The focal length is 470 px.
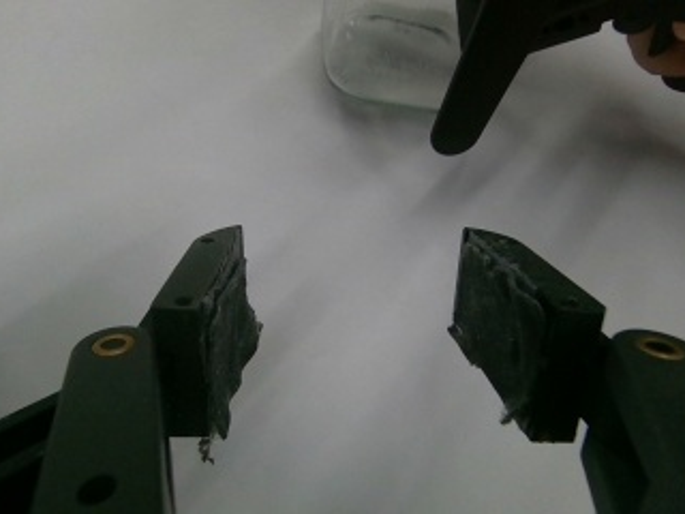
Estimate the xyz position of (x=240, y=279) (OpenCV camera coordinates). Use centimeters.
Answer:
(-2.0, 0.4, 8.9)

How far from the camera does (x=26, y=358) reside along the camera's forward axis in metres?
0.118

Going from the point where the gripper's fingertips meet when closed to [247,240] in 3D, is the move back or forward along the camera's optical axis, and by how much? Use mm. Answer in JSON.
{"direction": "forward", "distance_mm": 43}

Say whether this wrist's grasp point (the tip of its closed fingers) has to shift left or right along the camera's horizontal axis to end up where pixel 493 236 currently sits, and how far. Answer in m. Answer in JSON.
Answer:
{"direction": "right", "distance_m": 0.031}

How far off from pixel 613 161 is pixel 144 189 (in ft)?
0.707

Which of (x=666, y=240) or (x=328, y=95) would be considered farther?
(x=666, y=240)

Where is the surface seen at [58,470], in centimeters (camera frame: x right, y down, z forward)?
(-3.0, 2.3, 4.7)

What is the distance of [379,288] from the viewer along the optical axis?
16.3 cm

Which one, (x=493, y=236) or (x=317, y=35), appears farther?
(x=317, y=35)

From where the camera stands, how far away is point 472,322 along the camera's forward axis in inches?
3.92

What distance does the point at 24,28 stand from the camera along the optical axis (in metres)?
0.165

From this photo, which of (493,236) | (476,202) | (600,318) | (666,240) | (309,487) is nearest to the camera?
(600,318)

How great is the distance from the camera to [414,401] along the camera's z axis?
14.8 cm

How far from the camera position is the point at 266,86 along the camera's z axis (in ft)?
0.617

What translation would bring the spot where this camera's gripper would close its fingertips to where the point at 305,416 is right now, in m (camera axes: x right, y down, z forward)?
(-0.012, 0.045, 0.023)

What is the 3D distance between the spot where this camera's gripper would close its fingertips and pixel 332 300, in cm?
4.5

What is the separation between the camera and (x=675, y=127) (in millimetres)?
265

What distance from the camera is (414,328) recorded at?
0.160 m

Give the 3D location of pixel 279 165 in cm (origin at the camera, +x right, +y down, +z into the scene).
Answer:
(-2.4, -3.4, 17.3)

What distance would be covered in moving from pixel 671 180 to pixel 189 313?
0.845 ft

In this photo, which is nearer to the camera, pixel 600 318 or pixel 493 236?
pixel 600 318

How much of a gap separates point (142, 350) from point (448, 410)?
111 mm

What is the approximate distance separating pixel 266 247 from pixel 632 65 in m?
0.255

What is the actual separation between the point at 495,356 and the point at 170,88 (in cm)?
15.1

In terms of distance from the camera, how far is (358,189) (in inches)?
7.04

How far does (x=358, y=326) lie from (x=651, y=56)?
17.3cm

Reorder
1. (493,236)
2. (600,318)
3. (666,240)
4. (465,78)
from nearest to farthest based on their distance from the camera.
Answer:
(600,318) → (493,236) → (465,78) → (666,240)
